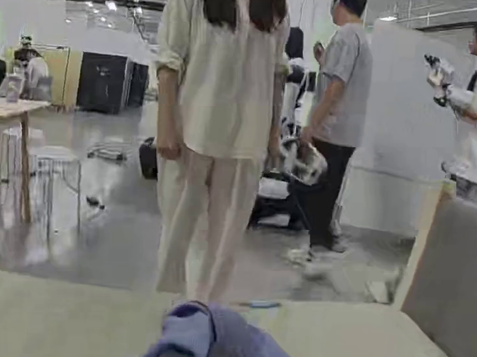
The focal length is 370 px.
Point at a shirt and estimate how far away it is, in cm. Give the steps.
Location: (227, 70)
Edges: (157, 53), (275, 79)
Size in pixels = √((275 - 157)² + (79 - 53)²) = 121 px
True size ≈ 40.0 cm
Depth = focal length × true size / size in pixels = 370 × 40.0 / 121 = 122.3 cm
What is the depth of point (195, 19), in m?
1.117
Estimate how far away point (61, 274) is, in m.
1.655
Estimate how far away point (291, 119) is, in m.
2.672
